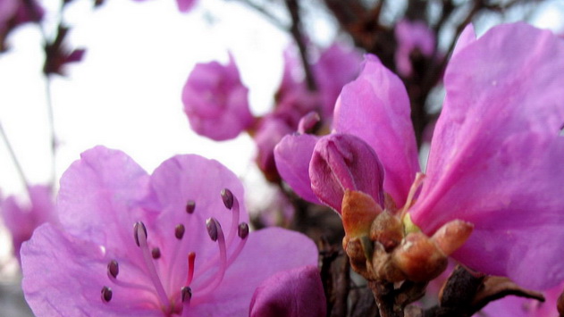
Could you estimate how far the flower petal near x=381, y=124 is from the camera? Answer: Estimated at 4.5 inches.
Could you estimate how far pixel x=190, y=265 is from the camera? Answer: Estimated at 5.2 inches.
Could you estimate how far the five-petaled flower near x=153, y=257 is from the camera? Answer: Estimated at 5.3 inches.
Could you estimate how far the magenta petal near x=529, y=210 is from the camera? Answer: Estimated at 4.1 inches.
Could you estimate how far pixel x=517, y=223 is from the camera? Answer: Estimated at 4.1 inches.
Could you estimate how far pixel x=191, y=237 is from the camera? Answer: Estimated at 5.4 inches.
